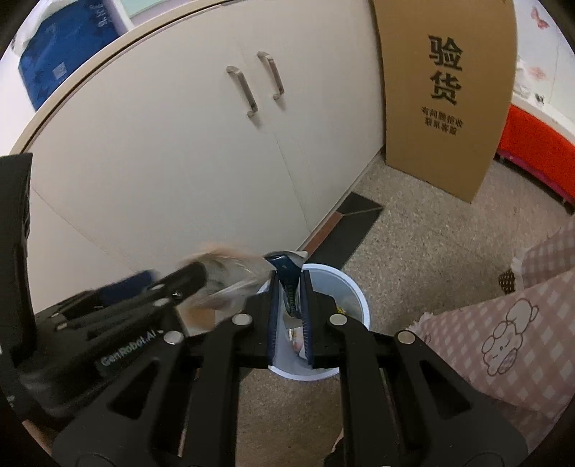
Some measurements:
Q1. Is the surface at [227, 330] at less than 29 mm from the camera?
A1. nope

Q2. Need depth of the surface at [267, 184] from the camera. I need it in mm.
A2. 473 mm

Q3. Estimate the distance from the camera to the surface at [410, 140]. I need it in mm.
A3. 706 mm

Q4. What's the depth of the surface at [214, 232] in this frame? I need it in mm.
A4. 425 mm

